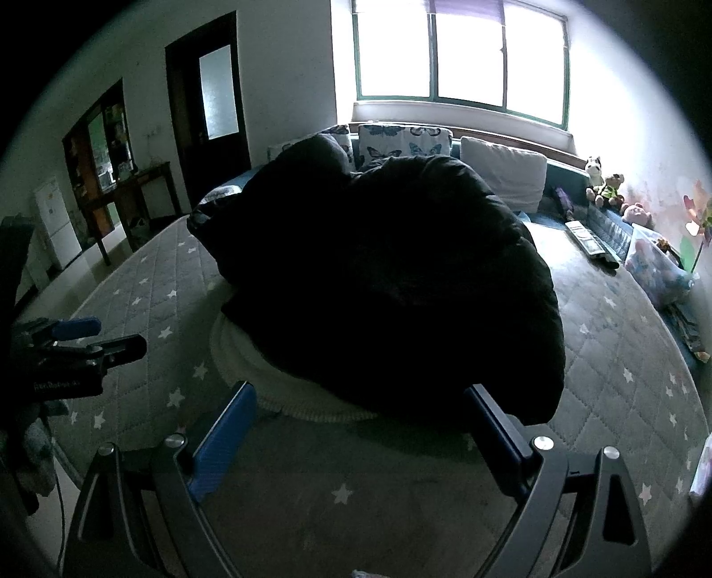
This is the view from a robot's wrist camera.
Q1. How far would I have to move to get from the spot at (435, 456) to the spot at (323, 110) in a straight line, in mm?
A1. 2219 mm

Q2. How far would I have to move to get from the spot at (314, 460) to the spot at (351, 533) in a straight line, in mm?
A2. 66 mm

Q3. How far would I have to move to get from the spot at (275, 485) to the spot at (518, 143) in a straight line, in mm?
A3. 2365 mm

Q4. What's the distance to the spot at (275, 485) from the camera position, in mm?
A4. 174 mm

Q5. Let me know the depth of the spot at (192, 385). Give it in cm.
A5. 24.1 cm

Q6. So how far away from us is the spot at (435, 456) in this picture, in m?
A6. 0.187 m

